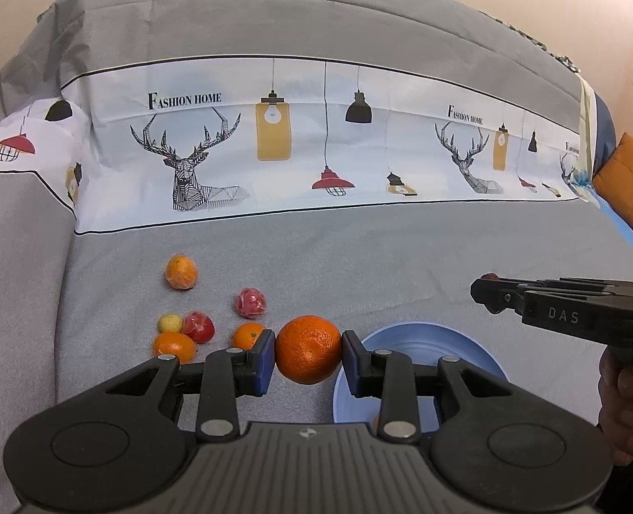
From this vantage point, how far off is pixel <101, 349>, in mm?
approximately 259 mm
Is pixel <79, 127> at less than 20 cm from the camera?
no
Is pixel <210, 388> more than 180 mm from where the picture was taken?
no
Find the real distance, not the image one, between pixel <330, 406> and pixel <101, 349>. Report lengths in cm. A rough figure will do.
approximately 24 cm
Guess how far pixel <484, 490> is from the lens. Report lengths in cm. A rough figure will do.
approximately 4 cm
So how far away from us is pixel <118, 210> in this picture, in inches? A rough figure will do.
approximately 16 in
